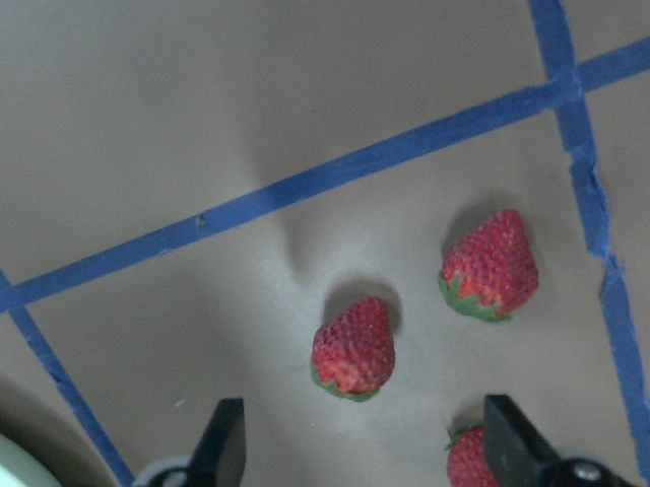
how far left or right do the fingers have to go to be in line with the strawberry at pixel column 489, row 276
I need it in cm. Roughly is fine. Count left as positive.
-4

